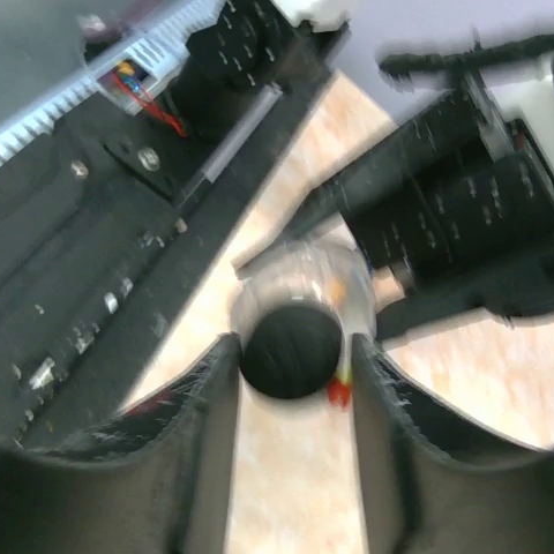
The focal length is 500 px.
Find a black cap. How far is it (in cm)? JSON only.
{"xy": [290, 343], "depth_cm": 13.7}
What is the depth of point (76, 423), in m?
0.287
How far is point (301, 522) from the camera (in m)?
0.336
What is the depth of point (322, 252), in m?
0.190
